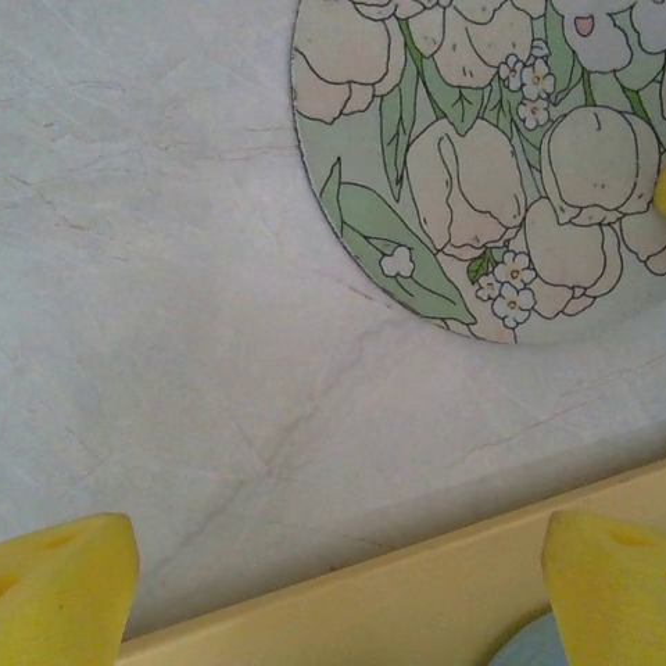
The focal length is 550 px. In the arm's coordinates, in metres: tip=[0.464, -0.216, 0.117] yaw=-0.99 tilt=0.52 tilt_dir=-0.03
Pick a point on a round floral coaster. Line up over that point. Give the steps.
Round floral coaster: at (489, 142)
Spot straight below the gripper: (251, 433)
Error right in the image ≈ 0.086 m
Error up in the image ≈ 0.100 m
Image right, in the arm's axes = (cos(yaw), sin(yaw)) = (cos(-0.99), sin(-0.99)) = (0.549, -0.836)
Image up, in the arm's axes = (-sin(yaw), cos(yaw)) = (0.836, 0.549)
Move = error right × image right + error up × image up = 0.086 × (0.549, -0.836) + 0.100 × (0.836, 0.549) = (0.131, -0.017) m
Goal = tip + move = (0.464, -0.216) + (0.131, -0.017) = (0.595, -0.233) m
Length of the move = √(0.131² + (-0.017)²) = 0.132 m
Lined up before moving (within 0.02 m)? 0.132 ≥ 0.02, so no
